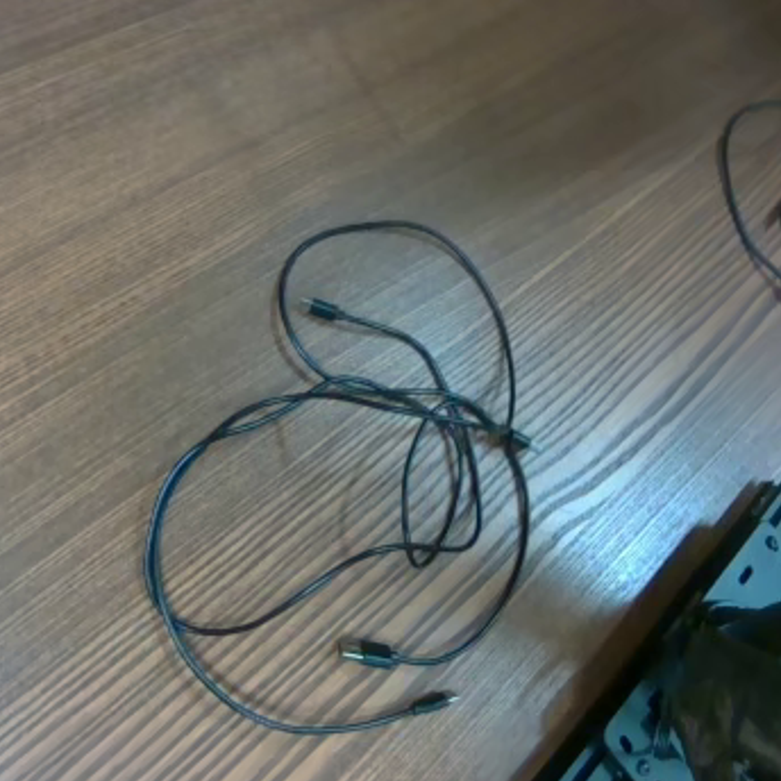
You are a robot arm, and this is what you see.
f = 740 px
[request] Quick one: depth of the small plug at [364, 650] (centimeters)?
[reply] Its depth is about 40.7cm.
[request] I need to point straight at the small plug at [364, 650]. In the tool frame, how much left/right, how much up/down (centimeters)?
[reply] The gripper should go 1.7cm to the right and 23.2cm down.
